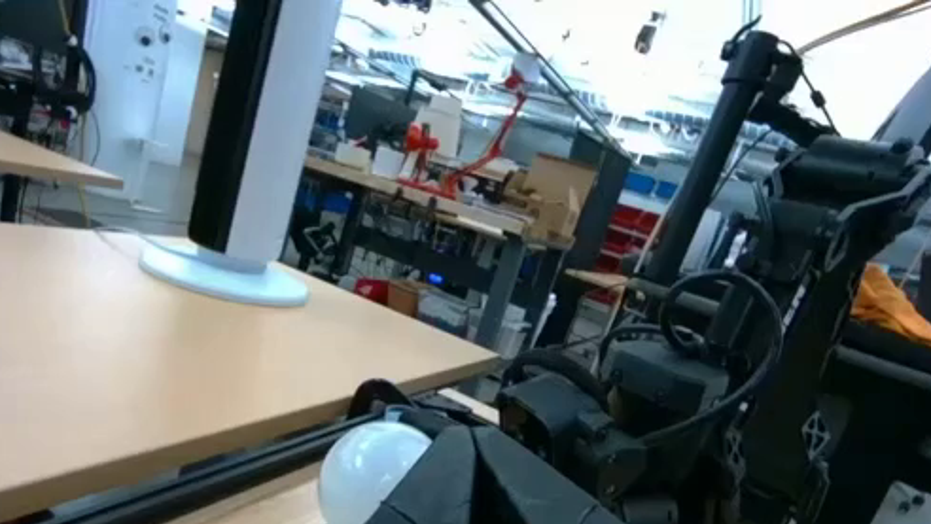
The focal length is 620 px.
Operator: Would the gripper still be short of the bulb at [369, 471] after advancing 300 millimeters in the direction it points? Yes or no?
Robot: no
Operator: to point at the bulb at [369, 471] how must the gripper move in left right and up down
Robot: 31 millimeters to the left, 89 millimeters down
